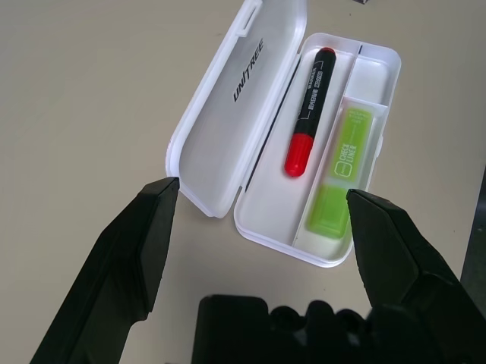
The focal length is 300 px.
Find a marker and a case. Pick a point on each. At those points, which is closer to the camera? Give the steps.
Marker: pixel (323, 67), depth: about 26.1 cm
Case: pixel (228, 145), depth: about 20.8 cm
Depths: 20.8 < 26.1
Closer to the camera: case
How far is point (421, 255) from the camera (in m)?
0.08
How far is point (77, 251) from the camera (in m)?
0.23
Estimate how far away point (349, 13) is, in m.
0.30
